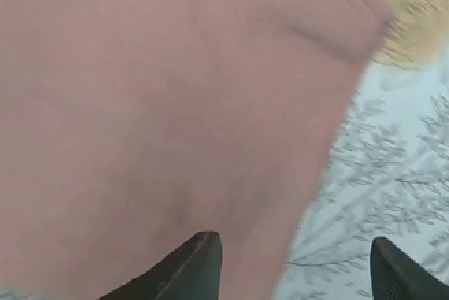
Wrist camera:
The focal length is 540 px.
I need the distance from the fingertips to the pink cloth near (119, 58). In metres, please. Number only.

0.098

